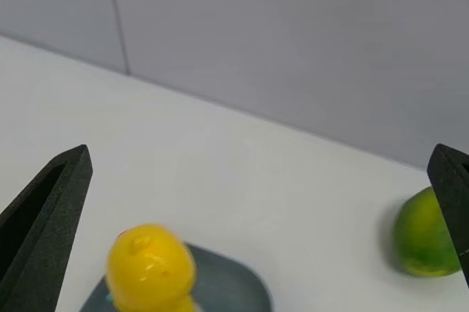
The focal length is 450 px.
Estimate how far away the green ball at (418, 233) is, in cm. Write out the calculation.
True span ≈ 6.2 cm
Opposite edges: (406, 201), (434, 276)
Span in the image = √((434 − 406)² + (276 − 201)²) = 80 px
Distance = focal length × true span / span in the image = 450 × 6.2 / 80 = 34.9 cm
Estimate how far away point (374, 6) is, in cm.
35.9
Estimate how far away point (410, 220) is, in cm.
35.0
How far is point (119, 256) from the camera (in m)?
0.25
